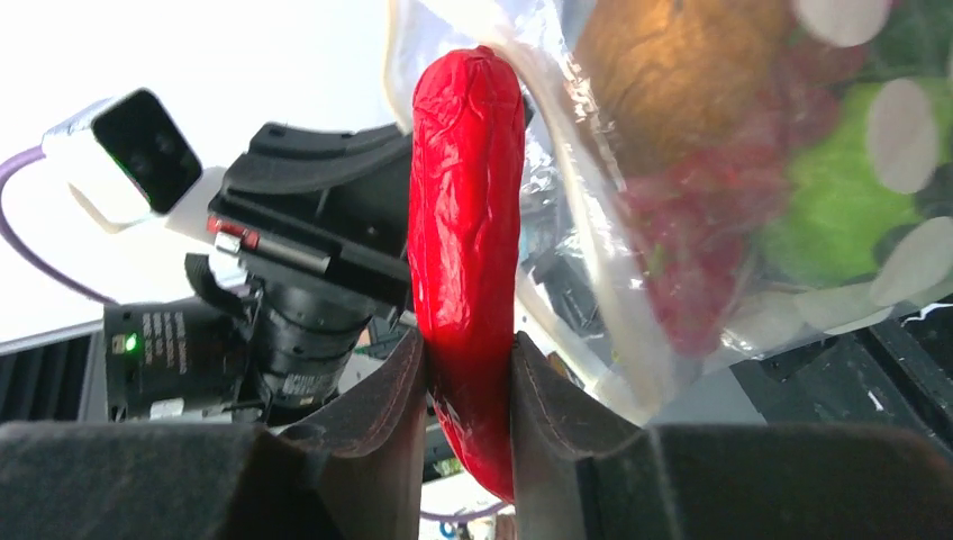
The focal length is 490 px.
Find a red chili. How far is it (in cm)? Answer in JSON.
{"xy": [468, 98], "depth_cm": 10.9}
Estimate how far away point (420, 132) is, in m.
0.115
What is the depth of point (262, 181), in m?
0.198
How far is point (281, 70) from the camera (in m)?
0.489
